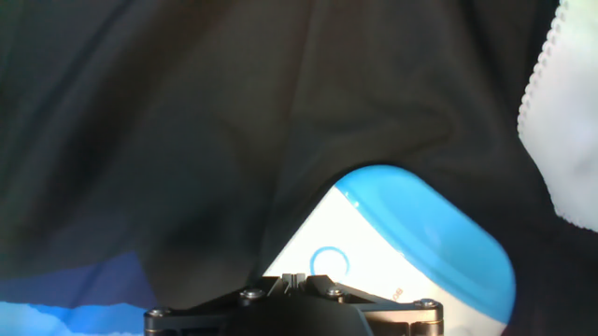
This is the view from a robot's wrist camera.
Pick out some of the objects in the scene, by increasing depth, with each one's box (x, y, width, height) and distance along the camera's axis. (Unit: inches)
1. blue and white box: [265, 165, 251, 171]; 11.1 in
2. white cloth: [519, 0, 79, 231]; 12.2 in

